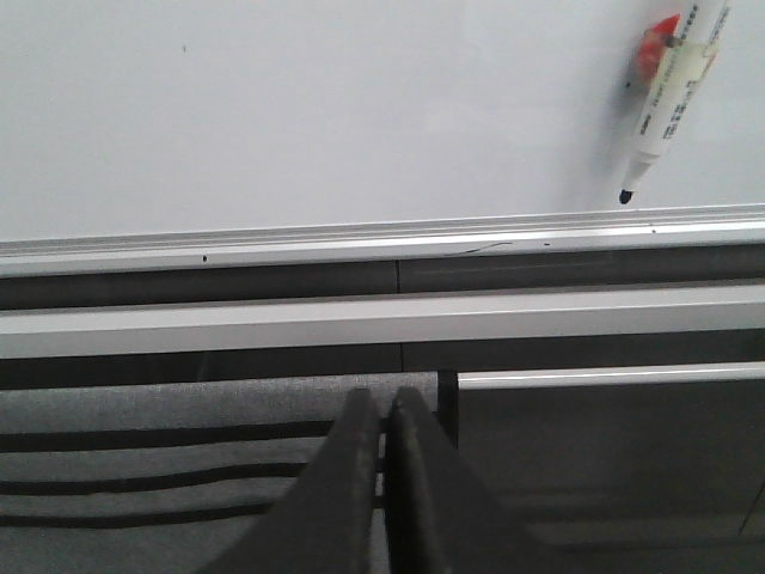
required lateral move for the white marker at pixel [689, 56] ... right
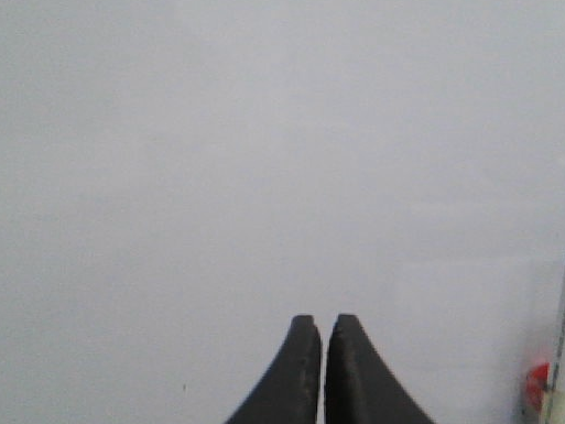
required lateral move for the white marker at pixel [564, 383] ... right
